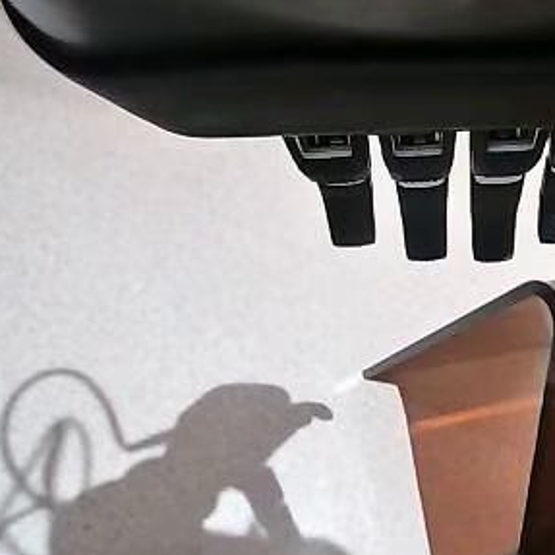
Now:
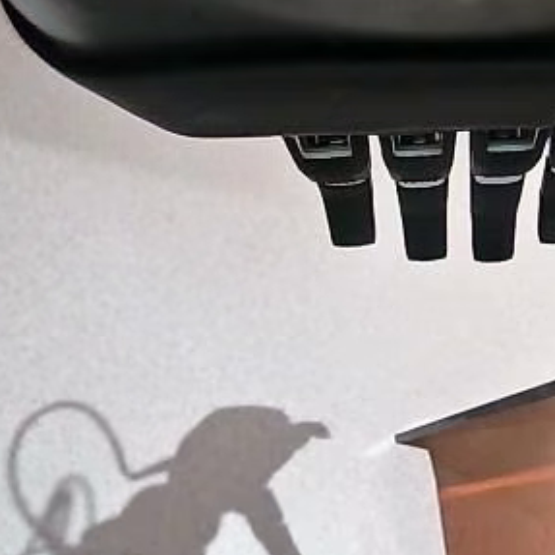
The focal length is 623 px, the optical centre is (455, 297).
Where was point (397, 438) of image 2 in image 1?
[365, 373]
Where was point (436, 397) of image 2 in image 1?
[402, 331]
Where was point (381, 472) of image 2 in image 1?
[350, 408]
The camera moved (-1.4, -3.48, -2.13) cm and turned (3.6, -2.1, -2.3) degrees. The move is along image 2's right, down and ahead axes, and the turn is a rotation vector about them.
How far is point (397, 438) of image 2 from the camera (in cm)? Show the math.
Same point in image 1: (365, 373)
Lens distortion: small
Corrected for the turn = (365, 373) rotated by (-3.6, 2.1, 2.3) degrees = (384, 409)
Shift in y = 409 - 438 = -29 px
Pixels from centre = 409 - 297 = 112 px
Depth = (focal length * move down - pixels from centre * move ahead) / shift = (623 * (-3.48) - 112 * (-2.13)) / (-29) = (-2168.04 - (-238.56)) / (-29) = -1929.48 / (-29) = 66.5 cm
